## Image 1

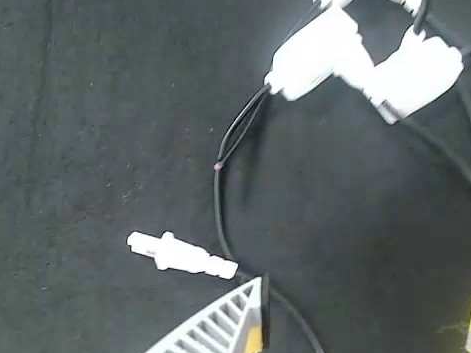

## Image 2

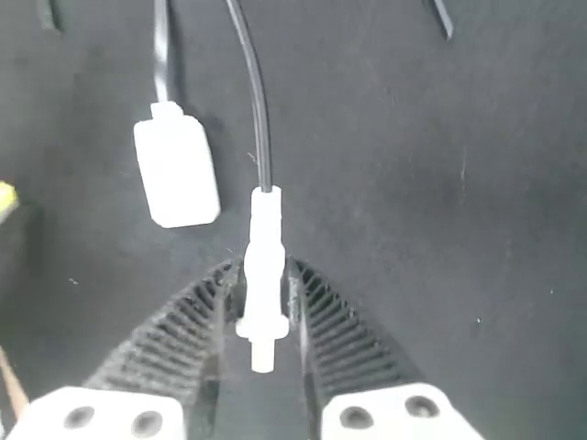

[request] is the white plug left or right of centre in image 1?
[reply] Right.
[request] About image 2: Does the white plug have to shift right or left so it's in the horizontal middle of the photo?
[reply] Right.
